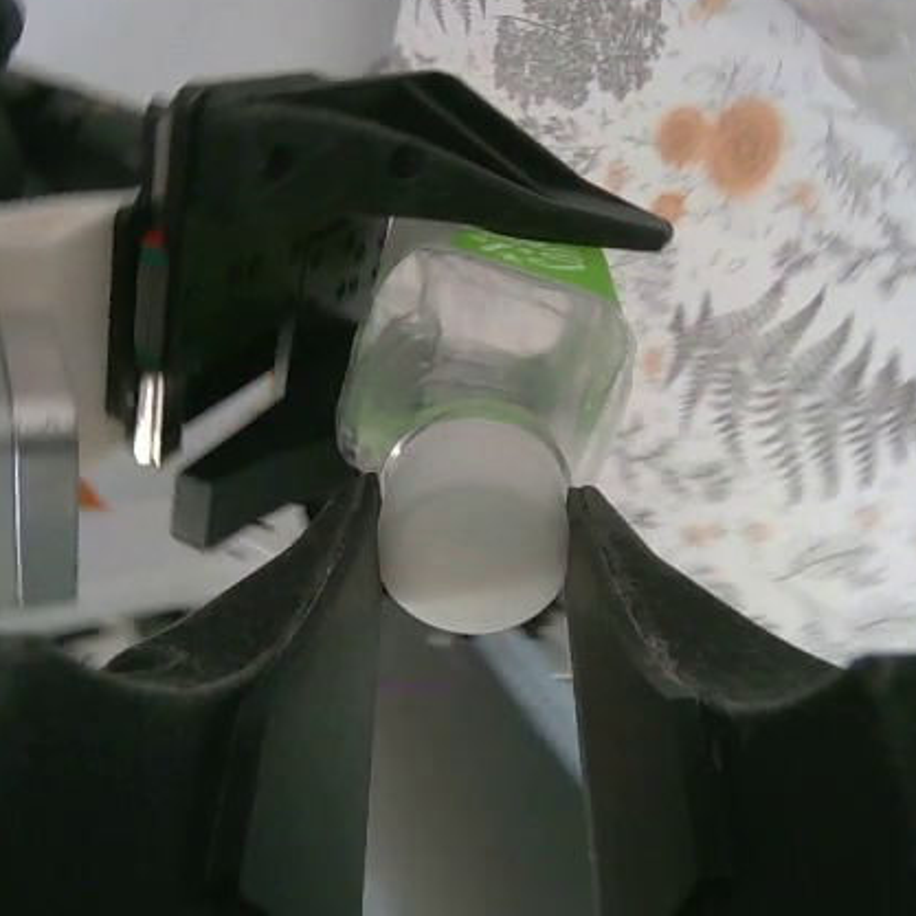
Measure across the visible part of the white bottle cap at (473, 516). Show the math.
Physical span ≈ 3.6 cm
Edge pixels: (473, 418), (473, 633)
Span in the image = 633 - 418 = 215 px
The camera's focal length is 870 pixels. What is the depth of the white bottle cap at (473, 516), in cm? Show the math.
Distance = focal length * physical span / span in the image = 870 * 3.6 / 215 = 14.6 cm
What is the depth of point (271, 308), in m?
0.209
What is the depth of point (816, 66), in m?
0.386
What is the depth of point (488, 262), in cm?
18.3
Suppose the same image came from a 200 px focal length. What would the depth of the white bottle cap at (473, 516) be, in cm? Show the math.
Distance = focal length * physical span / span in the image = 200 * 3.6 / 215 = 3.3 cm
